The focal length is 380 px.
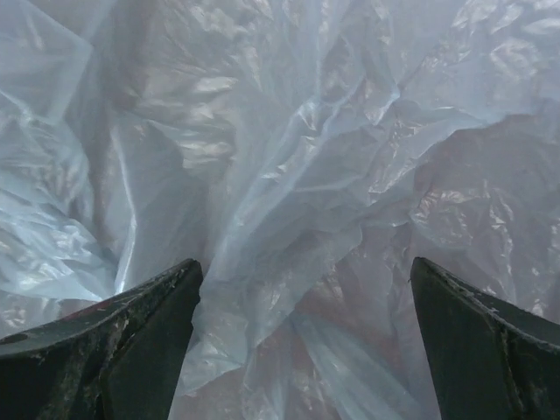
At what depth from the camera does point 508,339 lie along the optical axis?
0.239 feet

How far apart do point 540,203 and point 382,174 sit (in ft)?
0.235

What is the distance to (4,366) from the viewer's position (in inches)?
2.27

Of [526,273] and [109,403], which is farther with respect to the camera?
[526,273]

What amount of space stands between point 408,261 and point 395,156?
0.044 meters

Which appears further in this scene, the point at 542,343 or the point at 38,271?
the point at 38,271

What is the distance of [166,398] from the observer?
11.6 centimetres

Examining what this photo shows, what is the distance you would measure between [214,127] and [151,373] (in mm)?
104

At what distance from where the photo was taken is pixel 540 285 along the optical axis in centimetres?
14.6

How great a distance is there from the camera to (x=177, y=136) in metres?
0.169

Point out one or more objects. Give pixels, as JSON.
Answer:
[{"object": "crumpled trash bag", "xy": [313, 166]}]

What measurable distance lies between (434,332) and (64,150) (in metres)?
0.161

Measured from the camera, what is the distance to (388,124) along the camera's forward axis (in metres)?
0.159

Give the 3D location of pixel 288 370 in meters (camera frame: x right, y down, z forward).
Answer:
(0.004, 0.064, 0.151)

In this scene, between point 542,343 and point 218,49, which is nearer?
point 542,343

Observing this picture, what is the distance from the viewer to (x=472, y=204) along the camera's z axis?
0.513 feet

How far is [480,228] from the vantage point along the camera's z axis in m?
0.153

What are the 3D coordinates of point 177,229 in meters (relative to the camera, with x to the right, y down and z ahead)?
(-0.042, 0.008, 0.161)
